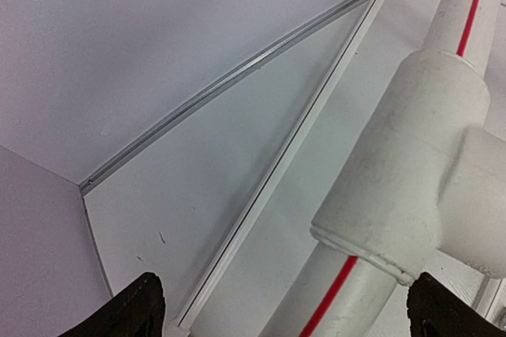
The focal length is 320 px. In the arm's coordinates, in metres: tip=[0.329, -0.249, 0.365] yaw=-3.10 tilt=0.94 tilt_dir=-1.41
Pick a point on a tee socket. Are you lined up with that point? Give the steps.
Tee socket: at (485, 193)
Going straight down, the gripper lands at: (290, 290)
Offset right in the image ≈ 0.054 m
Offset up in the image ≈ 0.019 m
Image right, in the arm's axes = (cos(yaw), sin(yaw)) = (cos(-3.10), sin(-3.10)) = (-0.999, -0.042)
Image up, in the arm's axes = (-sin(yaw), cos(yaw)) = (0.042, -0.999)
Move = offset right × image right + offset up × image up = 0.054 × (-0.999, -0.042) + 0.019 × (0.042, -0.999) = (-0.053, -0.021) m
Target = tip + move = (0.329, -0.249) + (-0.053, -0.021) = (0.276, -0.270) m
Distance to move = √((-0.053)² + (-0.021)²) = 0.057 m
Lined up (within 0.02 m)? 0.057 ≥ 0.02, so no
